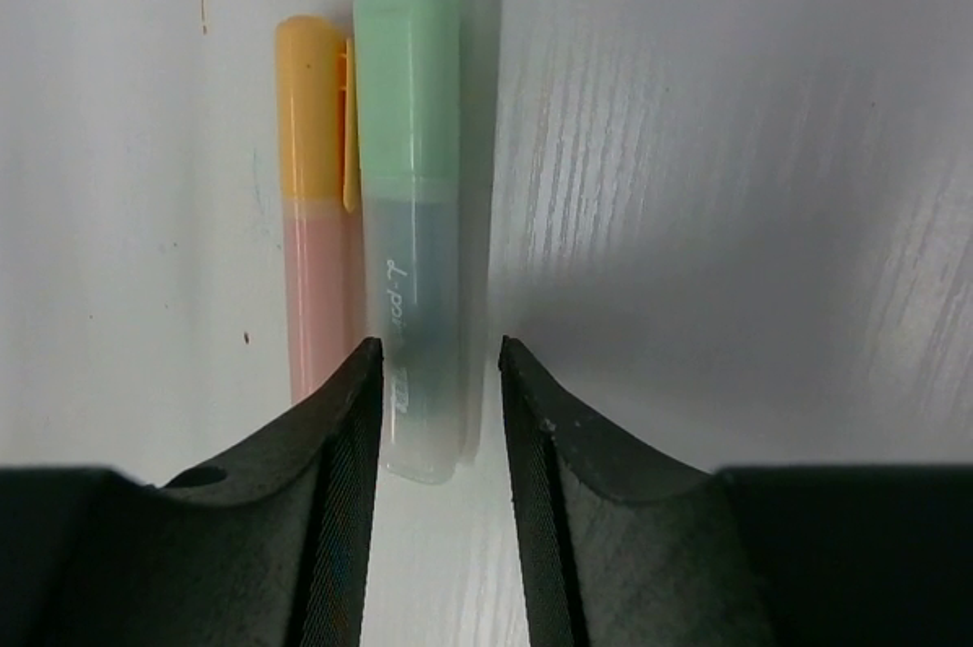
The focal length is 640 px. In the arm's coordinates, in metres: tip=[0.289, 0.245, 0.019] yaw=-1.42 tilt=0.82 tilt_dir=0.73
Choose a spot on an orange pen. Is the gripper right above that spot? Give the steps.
Orange pen: at (316, 231)
Going straight down, the gripper lands at: (443, 352)
Error right in the image ~ -0.030 m
Error up in the image ~ 0.027 m
Image right, in the arm's axes = (cos(yaw), sin(yaw)) = (cos(-1.42), sin(-1.42)) = (0.150, -0.989)
Image up, in the arm's axes = (-sin(yaw), cos(yaw)) = (0.989, 0.150)
Move = error right * image right + error up * image up = -0.030 * (0.150, -0.989) + 0.027 * (0.989, 0.150) = (0.022, 0.034) m
Target = tip + move = (0.289, 0.245) + (0.022, 0.034) = (0.311, 0.279) m
Length of the move = sqrt(0.022**2 + 0.034**2) = 0.040 m
Lined up (within 0.02 m)? 0.040 >= 0.02, so no
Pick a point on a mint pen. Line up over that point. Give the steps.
Mint pen: at (412, 247)
Going straight down, the gripper lands at: (443, 352)
Error right in the image ~ -0.005 m
Error up in the image ~ 0.025 m
Image right, in the arm's axes = (cos(yaw), sin(yaw)) = (cos(-1.42), sin(-1.42)) = (0.150, -0.989)
Image up, in the arm's axes = (-sin(yaw), cos(yaw)) = (0.989, 0.150)
Move = error right * image right + error up * image up = -0.005 * (0.150, -0.989) + 0.025 * (0.989, 0.150) = (0.024, 0.009) m
Target = tip + move = (0.289, 0.245) + (0.024, 0.009) = (0.313, 0.254) m
Length of the move = sqrt(0.024**2 + 0.009**2) = 0.026 m
Lined up already (within 0.02 m)? 0.026 >= 0.02, so no
